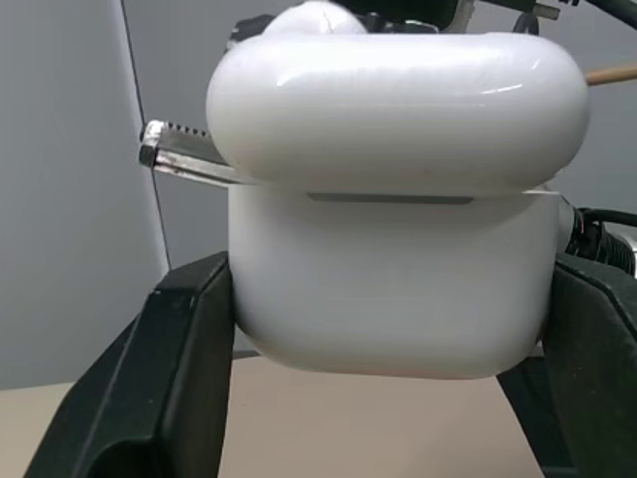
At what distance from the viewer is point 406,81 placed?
2.79 inches

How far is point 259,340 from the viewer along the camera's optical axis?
95mm

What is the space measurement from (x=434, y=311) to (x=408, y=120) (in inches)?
1.21

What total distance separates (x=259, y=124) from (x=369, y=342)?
0.121ft

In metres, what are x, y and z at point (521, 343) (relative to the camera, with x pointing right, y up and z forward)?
(0.030, -0.015, 0.088)

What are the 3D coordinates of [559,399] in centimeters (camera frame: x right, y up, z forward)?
(3.5, -2.3, 8.6)

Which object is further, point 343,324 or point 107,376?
point 343,324

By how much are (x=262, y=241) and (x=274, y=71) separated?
0.086 ft

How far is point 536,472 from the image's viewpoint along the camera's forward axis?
0.41m

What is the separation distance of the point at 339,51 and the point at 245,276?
0.119 feet

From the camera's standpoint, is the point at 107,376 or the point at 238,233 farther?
the point at 238,233

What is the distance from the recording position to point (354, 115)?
7.2 centimetres

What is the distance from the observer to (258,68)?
0.242 ft

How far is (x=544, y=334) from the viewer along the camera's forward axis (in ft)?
0.30

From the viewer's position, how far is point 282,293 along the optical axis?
0.295ft

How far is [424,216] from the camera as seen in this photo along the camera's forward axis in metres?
0.09

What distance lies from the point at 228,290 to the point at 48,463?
0.127 feet

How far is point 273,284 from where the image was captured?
0.295ft

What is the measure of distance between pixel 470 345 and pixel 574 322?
1.5 cm

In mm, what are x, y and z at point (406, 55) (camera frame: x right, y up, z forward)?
(11, 22, 72)
